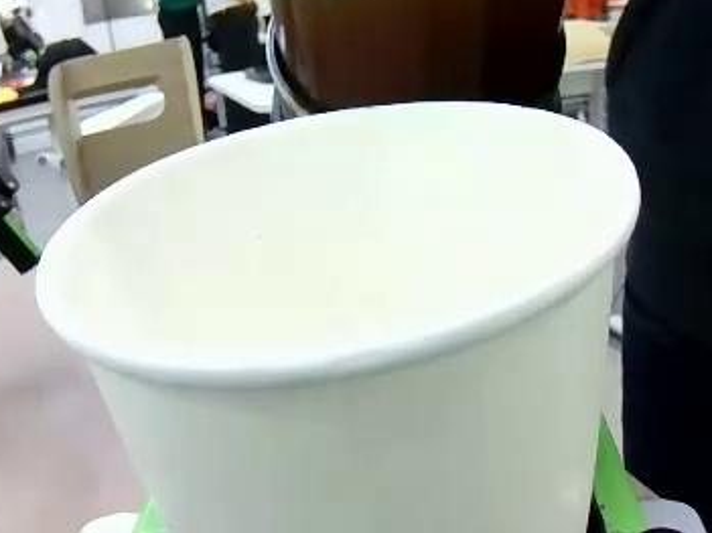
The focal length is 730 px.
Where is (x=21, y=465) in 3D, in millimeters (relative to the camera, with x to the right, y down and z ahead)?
(-211, 126, 423)

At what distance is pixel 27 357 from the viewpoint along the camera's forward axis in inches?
21.98

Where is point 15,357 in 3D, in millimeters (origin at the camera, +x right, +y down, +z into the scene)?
(-277, 75, 556)

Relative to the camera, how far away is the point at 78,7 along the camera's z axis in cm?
561.0

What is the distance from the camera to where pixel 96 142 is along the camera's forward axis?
47.7 cm

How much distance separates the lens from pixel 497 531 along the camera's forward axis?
8.6 cm

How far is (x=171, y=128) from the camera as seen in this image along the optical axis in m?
0.499

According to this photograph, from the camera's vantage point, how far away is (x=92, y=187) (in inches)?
18.83

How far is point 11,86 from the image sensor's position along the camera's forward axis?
202.6 cm

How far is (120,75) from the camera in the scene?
46.4 centimetres

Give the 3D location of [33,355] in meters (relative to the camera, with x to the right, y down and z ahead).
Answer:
(-0.260, 0.072, 0.557)

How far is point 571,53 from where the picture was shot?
168.7 centimetres
